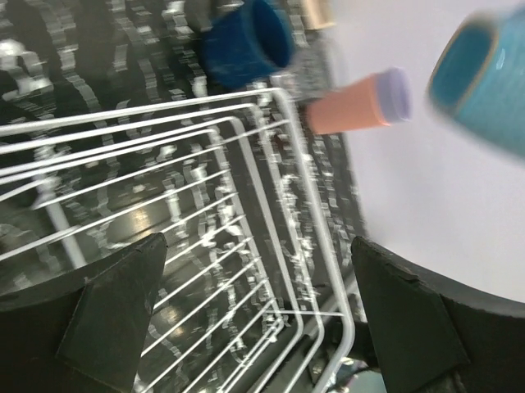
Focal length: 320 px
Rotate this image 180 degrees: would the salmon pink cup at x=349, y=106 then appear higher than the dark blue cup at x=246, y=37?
yes
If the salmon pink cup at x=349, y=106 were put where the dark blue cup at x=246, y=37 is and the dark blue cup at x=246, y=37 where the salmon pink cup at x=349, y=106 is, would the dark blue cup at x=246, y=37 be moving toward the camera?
no
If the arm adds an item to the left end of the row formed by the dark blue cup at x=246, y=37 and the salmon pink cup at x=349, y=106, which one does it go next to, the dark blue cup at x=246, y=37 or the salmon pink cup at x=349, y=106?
the dark blue cup
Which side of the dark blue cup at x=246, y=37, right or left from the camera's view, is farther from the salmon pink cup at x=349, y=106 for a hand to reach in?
left
